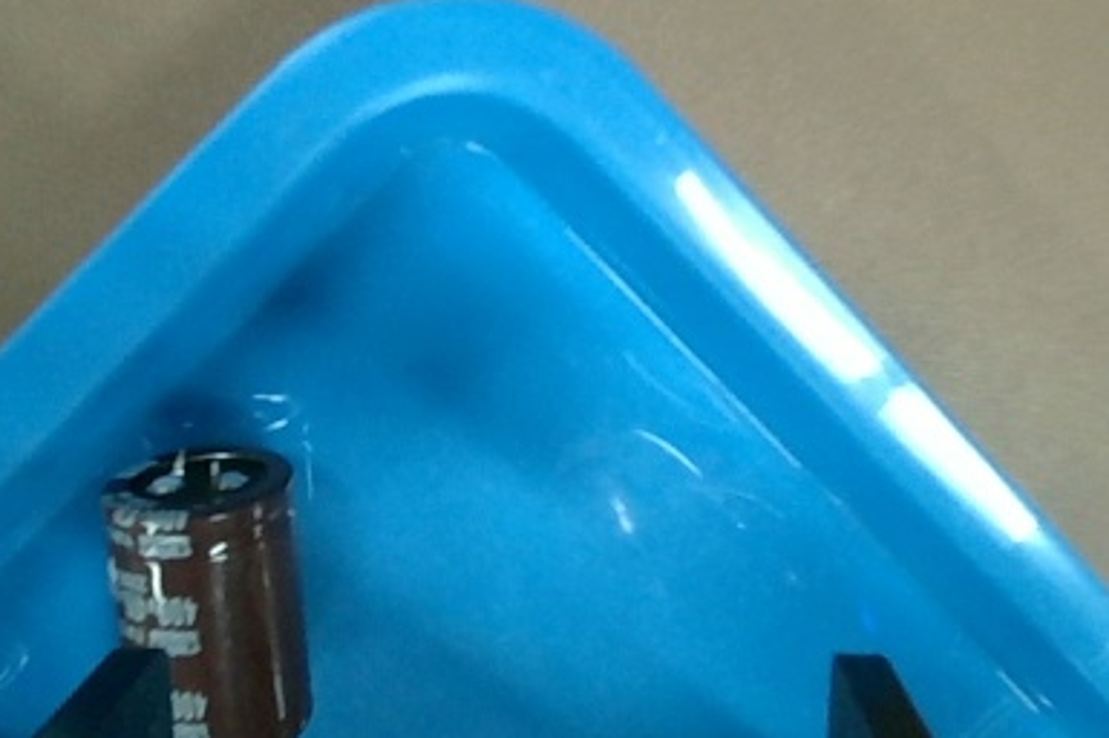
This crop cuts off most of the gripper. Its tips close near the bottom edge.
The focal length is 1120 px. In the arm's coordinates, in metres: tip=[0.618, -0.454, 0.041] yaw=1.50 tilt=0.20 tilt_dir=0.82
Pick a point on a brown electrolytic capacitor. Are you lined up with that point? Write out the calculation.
Brown electrolytic capacitor: pixel (211, 612)
Spot straight below the gripper: (478, 585)
Offset right in the image ~ -0.042 m
Offset up in the image ~ 0.014 m (measured parallel to the ground, though from here the point appears below the landing spot)
Image right, in the arm's axes = (cos(yaw), sin(yaw)) = (cos(1.50), sin(1.50)) = (0.071, 0.997)
Image up, in the arm's axes = (-sin(yaw), cos(yaw)) = (-0.997, 0.071)
Move = offset right * image right + offset up * image up = -0.042 * (0.071, 0.997) + 0.014 * (-0.997, 0.071) = (-0.017, -0.041) m
Target = tip + move = (0.618, -0.454) + (-0.017, -0.041) = (0.601, -0.495) m
Length of the move = sqrt((-0.017)**2 + (-0.041)**2) = 0.044 m
Lined up (within 0.02 m)? 0.044 >= 0.02, so no
